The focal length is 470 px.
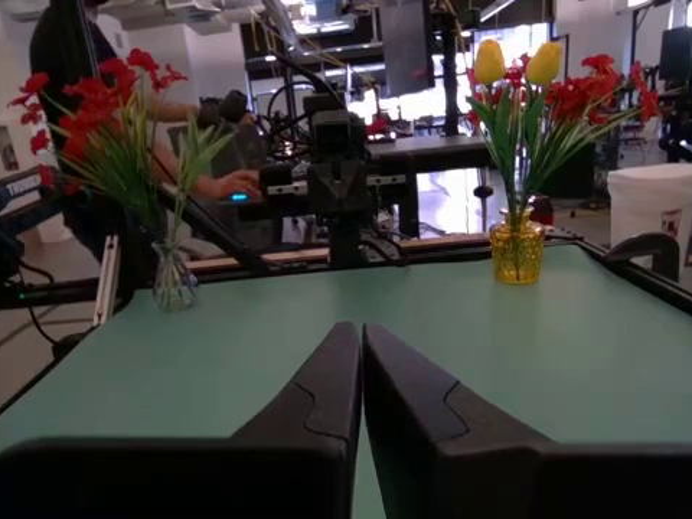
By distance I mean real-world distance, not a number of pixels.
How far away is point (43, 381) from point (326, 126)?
0.44m

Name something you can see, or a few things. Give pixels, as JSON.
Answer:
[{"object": "clear vase", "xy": [172, 281]}]

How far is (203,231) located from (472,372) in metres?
0.47

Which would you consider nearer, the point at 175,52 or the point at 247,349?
the point at 247,349

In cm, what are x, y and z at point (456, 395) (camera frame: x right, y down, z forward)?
(1.7, 2.1, 7.2)

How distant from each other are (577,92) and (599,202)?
15.359 feet

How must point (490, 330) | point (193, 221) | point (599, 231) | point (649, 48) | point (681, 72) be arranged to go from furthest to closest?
point (649, 48), point (681, 72), point (599, 231), point (193, 221), point (490, 330)

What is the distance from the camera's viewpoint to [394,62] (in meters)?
1.41

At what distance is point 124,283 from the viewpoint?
2.424 feet

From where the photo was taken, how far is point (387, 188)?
63.2cm

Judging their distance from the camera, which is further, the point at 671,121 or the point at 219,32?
the point at 219,32

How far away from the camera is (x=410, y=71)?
4.256ft

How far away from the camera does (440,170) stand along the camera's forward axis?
122.9 centimetres

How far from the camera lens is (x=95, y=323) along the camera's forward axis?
25.92 inches

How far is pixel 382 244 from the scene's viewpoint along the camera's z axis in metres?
0.80

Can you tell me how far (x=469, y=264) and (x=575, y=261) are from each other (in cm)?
15.0

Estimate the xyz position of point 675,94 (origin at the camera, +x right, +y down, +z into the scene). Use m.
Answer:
(2.814, -1.415, 4.173)

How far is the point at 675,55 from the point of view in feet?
13.60
